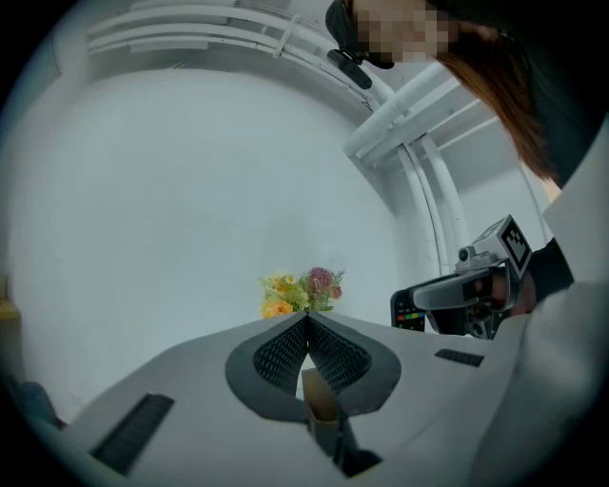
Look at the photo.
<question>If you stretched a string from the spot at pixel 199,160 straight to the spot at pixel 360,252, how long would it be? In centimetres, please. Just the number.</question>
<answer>94.8</answer>
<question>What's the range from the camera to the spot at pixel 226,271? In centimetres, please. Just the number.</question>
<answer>47.7</answer>
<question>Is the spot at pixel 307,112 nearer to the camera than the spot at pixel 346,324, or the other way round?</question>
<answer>spot at pixel 346,324</answer>
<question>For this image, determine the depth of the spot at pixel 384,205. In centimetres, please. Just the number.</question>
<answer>107.4</answer>
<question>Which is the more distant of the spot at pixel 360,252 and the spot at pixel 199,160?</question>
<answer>spot at pixel 360,252</answer>
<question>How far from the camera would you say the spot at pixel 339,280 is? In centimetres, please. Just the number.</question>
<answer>41.5</answer>
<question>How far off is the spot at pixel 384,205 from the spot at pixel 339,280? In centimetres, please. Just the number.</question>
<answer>95.8</answer>
